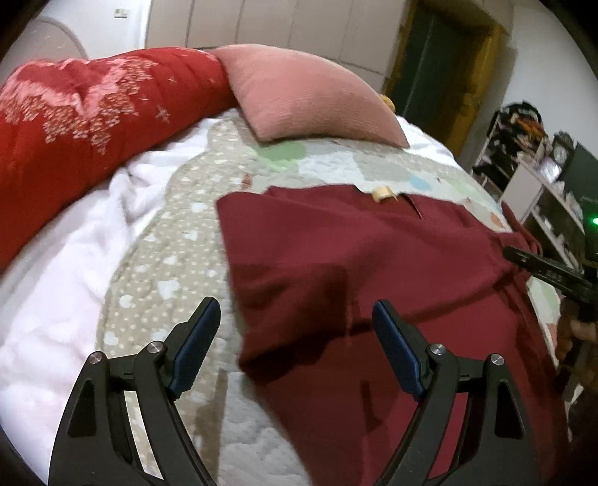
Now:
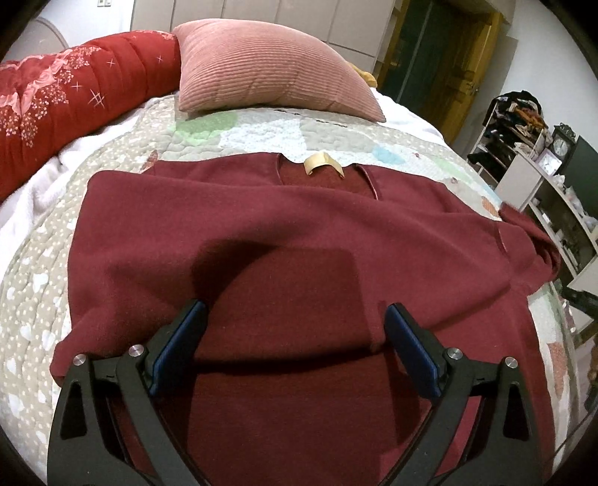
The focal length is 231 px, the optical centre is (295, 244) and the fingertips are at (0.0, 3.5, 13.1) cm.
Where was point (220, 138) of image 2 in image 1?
[298, 167]
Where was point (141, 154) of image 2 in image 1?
[234, 175]
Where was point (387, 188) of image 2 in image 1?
[427, 213]
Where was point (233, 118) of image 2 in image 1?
[302, 149]
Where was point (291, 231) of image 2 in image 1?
[388, 249]
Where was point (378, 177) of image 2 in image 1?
[420, 204]
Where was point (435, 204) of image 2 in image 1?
[458, 222]
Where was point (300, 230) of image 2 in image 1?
[393, 248]
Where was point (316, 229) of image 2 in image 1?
[400, 248]
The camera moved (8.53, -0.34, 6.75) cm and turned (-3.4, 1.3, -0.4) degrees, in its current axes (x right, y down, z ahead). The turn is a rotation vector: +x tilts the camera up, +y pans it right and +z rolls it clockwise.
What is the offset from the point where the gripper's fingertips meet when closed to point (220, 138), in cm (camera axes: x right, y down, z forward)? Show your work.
Match in image 1: (298, 167)
Lens distortion: too large to triangulate
Depth by eye ~ 23.7 cm
Right of the camera ~ -8.6 cm
Down from the camera ~ -12.2 cm
From the fingertips = (right, down, depth) - fingertips = (-8.6, -12.2, 23.7) - (0.0, 3.5, 13.1) = (-8.6, -15.7, 10.6) cm
Is that point where the fingertips would close? no
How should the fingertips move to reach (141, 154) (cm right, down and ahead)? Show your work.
Match in image 1: (234, 175)
Lens distortion: too large to triangulate
Depth by eye ~ 19.4 cm
Right of the camera ~ -16.5 cm
Down from the camera ~ -9.6 cm
From the fingertips = (right, down, depth) - fingertips = (-16.5, -9.6, 19.4) - (0.0, 3.5, 13.1) = (-16.5, -13.1, 6.3) cm
Is that point where the fingertips would close? no
